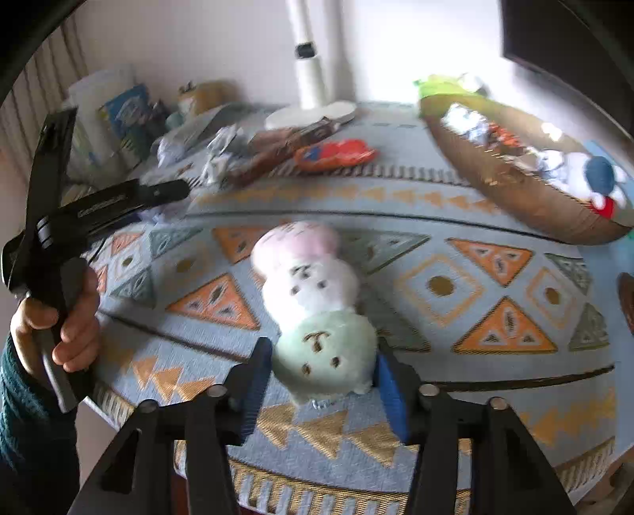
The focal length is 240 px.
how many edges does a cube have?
12 edges
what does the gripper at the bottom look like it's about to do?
pick up the plush toy
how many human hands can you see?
just one
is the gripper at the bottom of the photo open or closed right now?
it's open.
At what distance from the camera does the three-ball plush toy near [313, 309] appear? Report lengths in cm. Don't use digits.
Eleven centimetres
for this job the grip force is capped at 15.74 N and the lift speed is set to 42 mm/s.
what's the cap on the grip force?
15.74 N
